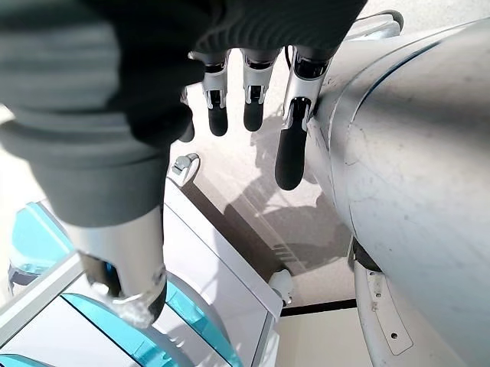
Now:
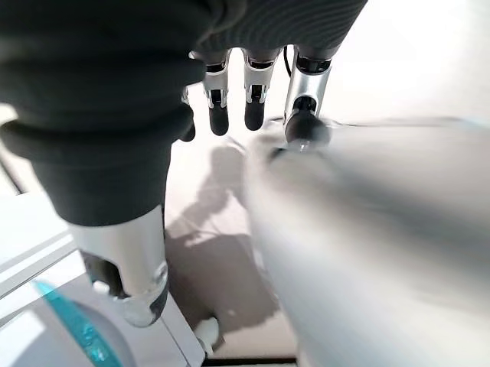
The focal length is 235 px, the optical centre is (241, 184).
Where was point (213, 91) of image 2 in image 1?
on the gripper
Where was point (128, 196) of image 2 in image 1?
on the gripper
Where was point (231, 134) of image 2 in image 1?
hidden
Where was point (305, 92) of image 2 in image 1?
moved
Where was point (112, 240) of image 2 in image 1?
on the gripper
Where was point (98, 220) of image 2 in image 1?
on the gripper
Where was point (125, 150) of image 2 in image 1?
on the gripper
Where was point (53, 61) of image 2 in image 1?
on the gripper
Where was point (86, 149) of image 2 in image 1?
on the gripper
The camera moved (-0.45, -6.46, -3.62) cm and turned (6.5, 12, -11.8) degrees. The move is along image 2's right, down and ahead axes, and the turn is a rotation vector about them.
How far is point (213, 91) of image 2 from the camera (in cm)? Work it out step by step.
Match in image 1: it moves with the camera, so can't triangulate
Depth ≈ 14.4 cm
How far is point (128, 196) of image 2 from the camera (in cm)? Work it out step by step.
Match in image 1: it moves with the camera, so can't triangulate
Depth ≈ 5.6 cm
